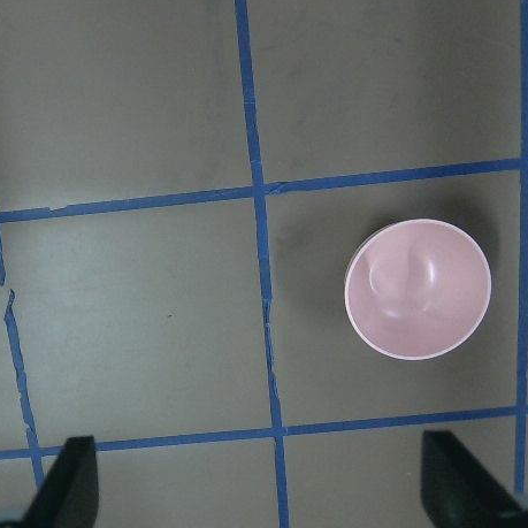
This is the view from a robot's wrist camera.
The separation between the fingertips and the bowl at (x=416, y=283) measures 37.0 cm.
